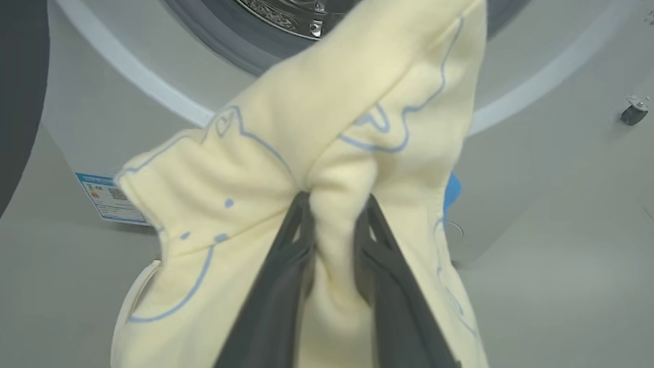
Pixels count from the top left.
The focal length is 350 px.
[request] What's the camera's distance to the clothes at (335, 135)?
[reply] around 95 millimeters
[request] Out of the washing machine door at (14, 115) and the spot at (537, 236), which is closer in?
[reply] the washing machine door at (14, 115)
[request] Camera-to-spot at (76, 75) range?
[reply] around 311 millimeters
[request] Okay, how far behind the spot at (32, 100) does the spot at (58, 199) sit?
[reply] around 311 millimeters
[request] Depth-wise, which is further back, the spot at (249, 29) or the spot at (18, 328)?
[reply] the spot at (18, 328)
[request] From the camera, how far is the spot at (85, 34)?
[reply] around 279 millimeters
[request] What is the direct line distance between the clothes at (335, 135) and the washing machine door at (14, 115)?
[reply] around 256 millimeters
